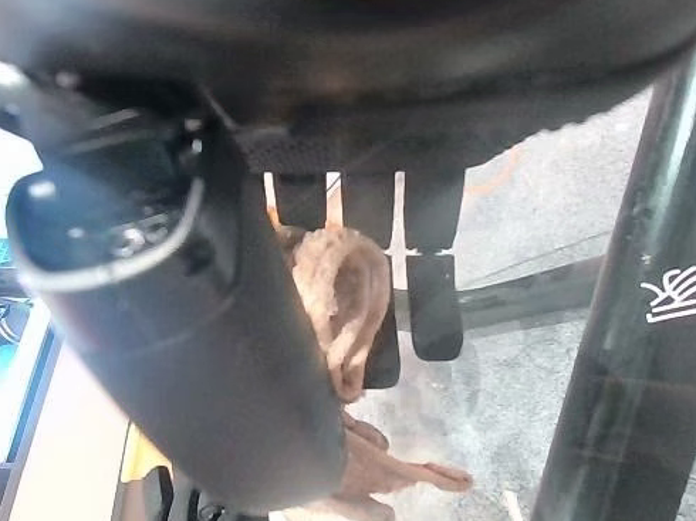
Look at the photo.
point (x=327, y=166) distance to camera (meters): 0.08
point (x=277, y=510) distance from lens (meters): 0.09
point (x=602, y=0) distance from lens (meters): 0.05
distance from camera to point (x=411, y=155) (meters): 0.07
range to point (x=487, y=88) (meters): 0.06
